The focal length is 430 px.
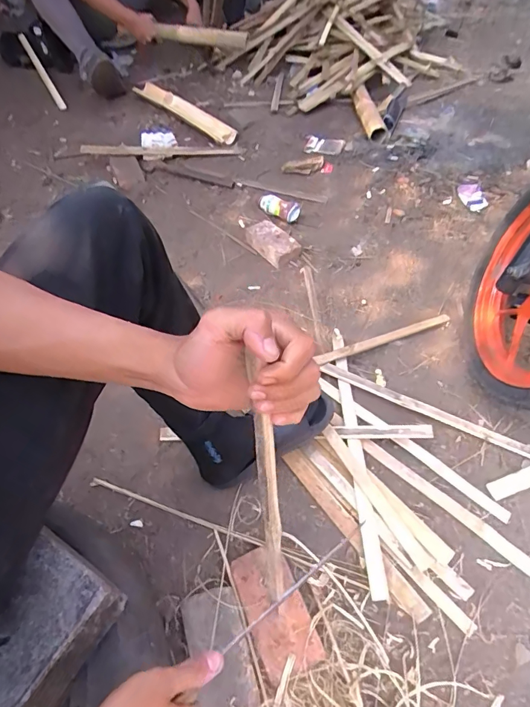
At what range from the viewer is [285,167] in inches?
56.37

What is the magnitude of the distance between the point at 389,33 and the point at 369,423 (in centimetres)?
184.9

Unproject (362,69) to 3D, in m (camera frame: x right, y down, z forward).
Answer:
(0.405, -1.179, 1.806)

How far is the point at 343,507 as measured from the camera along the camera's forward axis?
76.0 cm

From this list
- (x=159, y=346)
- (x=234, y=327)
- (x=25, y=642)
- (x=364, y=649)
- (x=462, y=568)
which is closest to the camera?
(x=234, y=327)

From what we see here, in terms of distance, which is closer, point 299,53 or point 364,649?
point 364,649

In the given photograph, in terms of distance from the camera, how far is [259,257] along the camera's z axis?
1.180 metres

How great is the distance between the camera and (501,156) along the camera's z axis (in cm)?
137.6

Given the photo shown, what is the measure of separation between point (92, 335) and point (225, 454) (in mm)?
436

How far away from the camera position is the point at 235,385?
334 millimetres

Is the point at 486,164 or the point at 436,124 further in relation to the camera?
the point at 436,124

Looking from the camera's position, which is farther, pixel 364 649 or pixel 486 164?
pixel 486 164

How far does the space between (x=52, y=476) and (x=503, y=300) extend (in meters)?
0.882

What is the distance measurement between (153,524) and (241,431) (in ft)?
0.771

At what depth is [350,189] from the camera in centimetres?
135.9

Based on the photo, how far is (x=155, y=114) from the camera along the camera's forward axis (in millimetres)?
1700

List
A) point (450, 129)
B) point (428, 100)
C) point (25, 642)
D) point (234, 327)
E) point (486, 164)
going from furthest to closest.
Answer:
point (428, 100)
point (450, 129)
point (486, 164)
point (25, 642)
point (234, 327)

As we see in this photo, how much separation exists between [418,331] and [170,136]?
121.5 centimetres

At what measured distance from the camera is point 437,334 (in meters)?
1.006

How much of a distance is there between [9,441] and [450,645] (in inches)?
26.24

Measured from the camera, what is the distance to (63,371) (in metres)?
0.358

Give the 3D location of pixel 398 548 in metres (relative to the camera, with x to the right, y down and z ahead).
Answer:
(0.217, 0.319, 0.711)

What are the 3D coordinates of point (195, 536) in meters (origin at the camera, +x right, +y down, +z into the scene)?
(-0.121, 0.319, 0.757)
